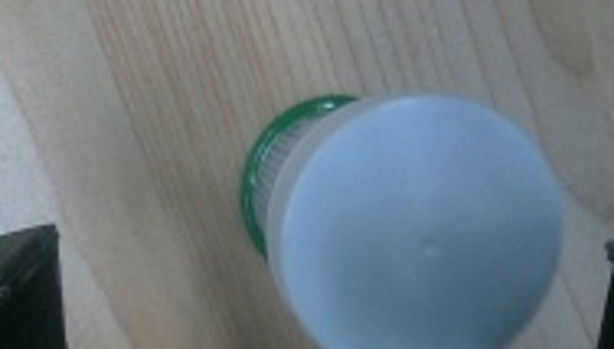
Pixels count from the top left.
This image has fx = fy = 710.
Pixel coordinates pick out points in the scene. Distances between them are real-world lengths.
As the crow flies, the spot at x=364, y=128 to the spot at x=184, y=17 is six centimetres.
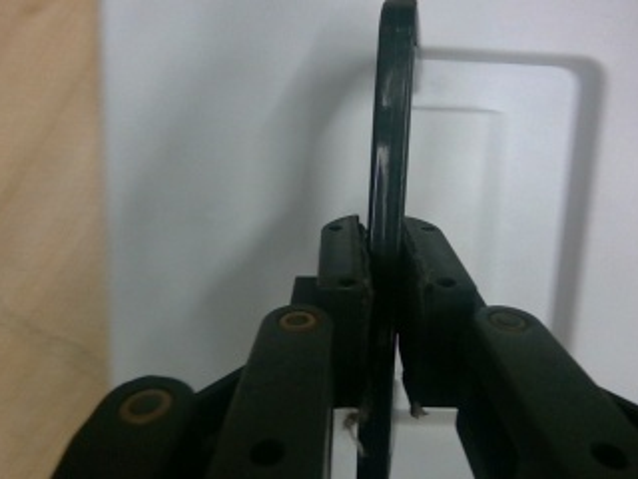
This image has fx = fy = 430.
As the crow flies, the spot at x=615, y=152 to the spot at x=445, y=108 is five centimetres.
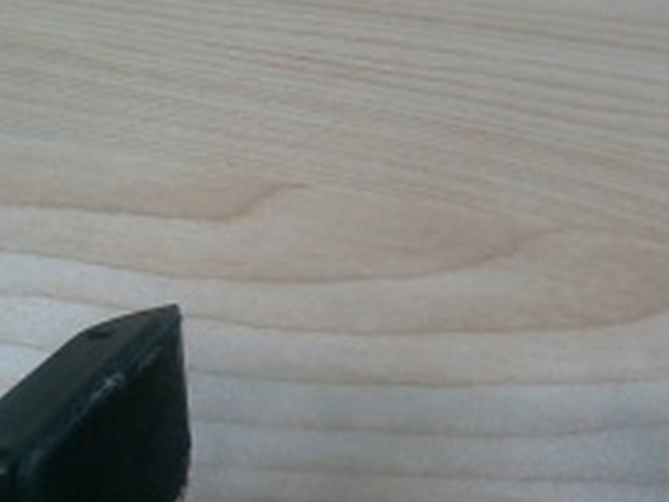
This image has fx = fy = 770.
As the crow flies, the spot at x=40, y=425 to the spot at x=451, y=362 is eight centimetres.
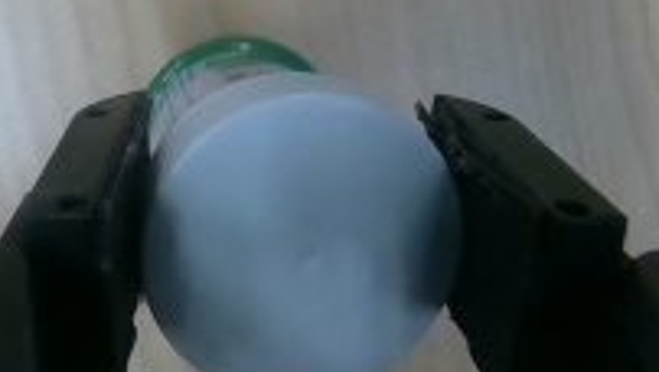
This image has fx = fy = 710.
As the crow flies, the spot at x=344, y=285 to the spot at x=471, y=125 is three centimetres.
